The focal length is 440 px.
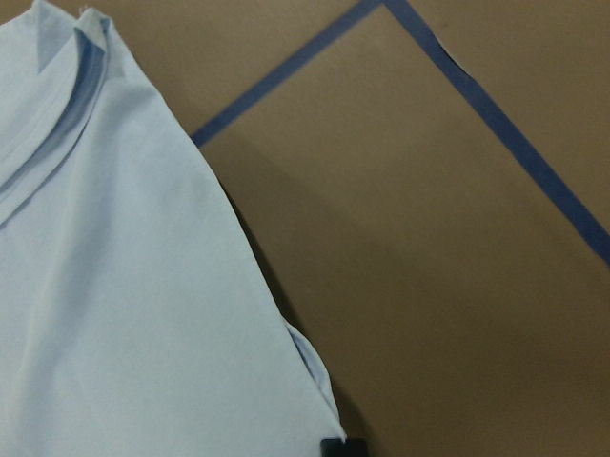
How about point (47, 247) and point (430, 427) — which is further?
point (47, 247)

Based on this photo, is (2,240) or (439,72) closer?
(439,72)

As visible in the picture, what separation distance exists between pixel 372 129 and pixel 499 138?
0.210ft

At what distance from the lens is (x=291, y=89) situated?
24.8 cm

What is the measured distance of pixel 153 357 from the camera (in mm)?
247

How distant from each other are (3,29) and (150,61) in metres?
0.117

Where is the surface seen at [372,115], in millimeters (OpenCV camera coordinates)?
(35, -60, 236)

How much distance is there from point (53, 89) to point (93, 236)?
100 mm

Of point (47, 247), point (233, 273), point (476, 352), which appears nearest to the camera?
point (476, 352)

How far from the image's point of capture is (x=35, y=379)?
0.266 meters

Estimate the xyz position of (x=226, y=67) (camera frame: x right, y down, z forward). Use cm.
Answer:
(-4.7, -9.4, 25.9)

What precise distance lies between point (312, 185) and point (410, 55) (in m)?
0.086

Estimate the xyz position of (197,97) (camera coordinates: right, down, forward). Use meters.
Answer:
(-0.065, -0.077, 0.262)

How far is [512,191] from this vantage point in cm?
21.8

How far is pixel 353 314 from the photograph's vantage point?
0.767 feet

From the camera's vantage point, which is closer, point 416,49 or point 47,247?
point 416,49

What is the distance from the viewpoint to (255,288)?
23.5 centimetres

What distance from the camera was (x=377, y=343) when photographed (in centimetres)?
23.0

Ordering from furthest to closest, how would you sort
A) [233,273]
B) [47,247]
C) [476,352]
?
[47,247] → [233,273] → [476,352]

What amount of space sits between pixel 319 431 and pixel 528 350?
0.108m

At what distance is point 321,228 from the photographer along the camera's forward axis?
24.0 centimetres

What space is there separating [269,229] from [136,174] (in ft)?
0.283

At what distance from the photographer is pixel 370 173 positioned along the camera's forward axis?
0.771 feet
